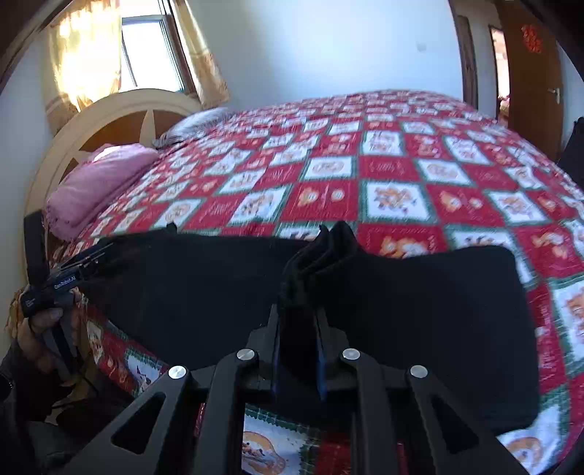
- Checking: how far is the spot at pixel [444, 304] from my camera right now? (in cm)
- about 13.5 cm
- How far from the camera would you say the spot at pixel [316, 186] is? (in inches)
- about 12.1 in
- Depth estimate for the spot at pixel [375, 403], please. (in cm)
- about 5.0 cm
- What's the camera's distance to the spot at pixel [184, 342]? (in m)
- about 0.177 m
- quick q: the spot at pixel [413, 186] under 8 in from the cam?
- no
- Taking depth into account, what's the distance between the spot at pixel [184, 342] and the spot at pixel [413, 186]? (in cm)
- about 32.5 cm
